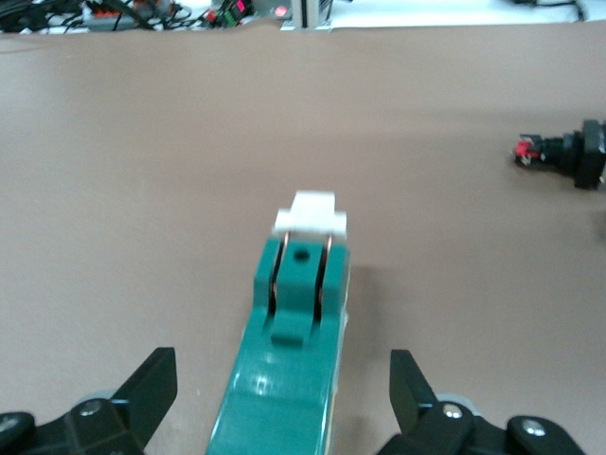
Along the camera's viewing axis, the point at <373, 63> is 476 mm out.
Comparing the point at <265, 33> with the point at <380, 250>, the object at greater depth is the point at <265, 33>.
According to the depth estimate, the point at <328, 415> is 145 mm from the camera.
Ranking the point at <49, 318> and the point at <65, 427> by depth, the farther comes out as the point at <49, 318>.
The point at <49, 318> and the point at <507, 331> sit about 265 mm from each other.
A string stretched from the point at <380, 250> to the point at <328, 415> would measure 124 mm.
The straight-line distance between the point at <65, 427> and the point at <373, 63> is 489 mm.
